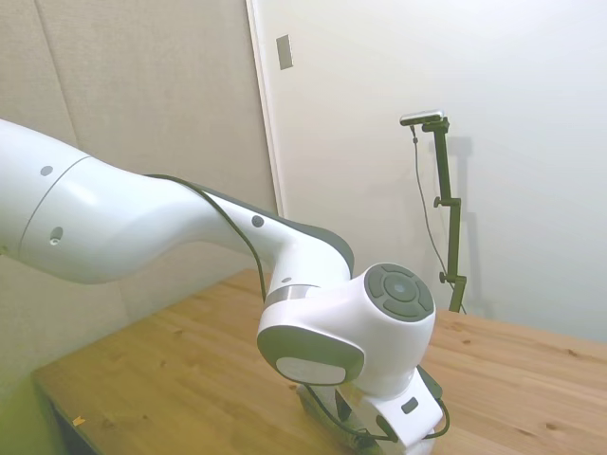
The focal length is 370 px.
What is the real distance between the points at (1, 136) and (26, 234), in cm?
8.1
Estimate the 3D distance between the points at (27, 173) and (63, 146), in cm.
4.4
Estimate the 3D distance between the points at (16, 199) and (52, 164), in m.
0.037
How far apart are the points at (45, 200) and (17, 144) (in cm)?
5.3
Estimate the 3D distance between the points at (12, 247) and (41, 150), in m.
0.082
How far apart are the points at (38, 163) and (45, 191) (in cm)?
2.4
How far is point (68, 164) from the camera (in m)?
0.306
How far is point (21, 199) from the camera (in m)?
0.284
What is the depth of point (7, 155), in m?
0.287
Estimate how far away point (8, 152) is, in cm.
28.9
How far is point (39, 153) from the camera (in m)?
0.299
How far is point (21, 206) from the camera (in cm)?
28.4
